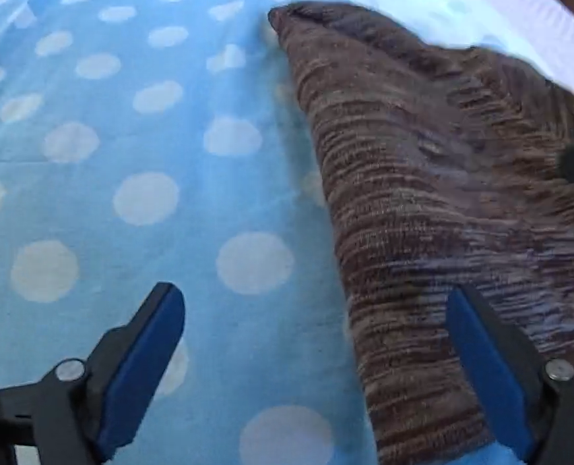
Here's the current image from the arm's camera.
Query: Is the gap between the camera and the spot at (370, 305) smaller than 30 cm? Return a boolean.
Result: true
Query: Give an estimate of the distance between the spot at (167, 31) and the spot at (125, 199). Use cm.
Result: 15.0 cm
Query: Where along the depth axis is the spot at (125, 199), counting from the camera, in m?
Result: 0.163 m
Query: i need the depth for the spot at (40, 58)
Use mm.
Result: 207 mm
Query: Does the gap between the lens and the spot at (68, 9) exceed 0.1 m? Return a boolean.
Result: true
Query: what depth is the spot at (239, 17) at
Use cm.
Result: 26.8 cm
